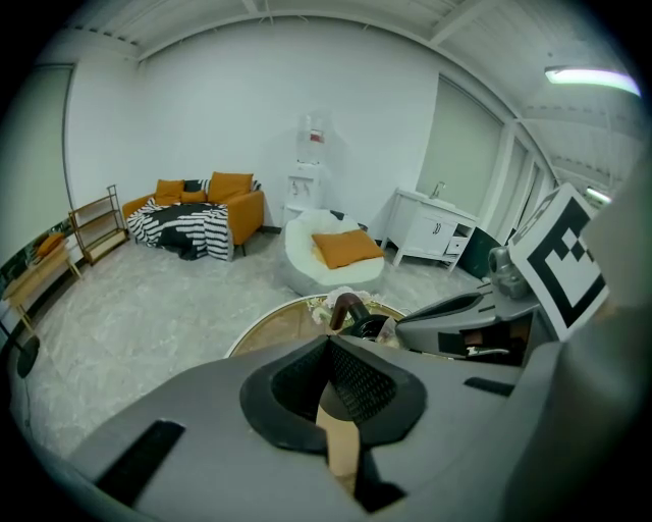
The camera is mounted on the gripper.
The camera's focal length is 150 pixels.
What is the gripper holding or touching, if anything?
It seems to have a curved brown and black object at its tip, but it's unclear whether it is holding it.
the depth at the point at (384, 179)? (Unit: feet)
Approximately 5.1 ft
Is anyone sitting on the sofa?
No, nobody is.
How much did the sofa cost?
Can't tell from the photo.
